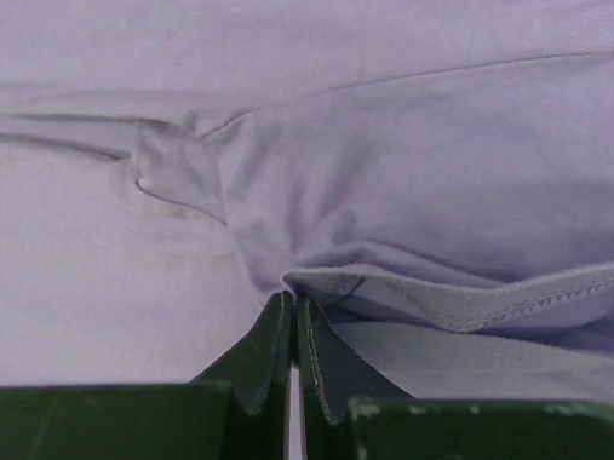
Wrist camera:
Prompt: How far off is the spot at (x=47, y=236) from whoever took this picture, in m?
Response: Approximately 0.187 m.

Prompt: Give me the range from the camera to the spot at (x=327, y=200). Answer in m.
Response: Depth: 0.150 m.

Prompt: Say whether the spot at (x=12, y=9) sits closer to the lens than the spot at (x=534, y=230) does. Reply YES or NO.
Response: NO

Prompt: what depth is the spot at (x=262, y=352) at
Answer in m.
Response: Close to 0.095 m.

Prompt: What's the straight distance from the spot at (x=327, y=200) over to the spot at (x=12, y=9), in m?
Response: It comes to 0.135 m.

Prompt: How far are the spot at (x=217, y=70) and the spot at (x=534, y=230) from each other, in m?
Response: I get 0.111 m.

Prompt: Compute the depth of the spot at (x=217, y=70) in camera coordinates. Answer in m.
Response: I'd say 0.157 m.

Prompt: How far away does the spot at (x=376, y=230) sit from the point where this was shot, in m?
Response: About 0.150 m.

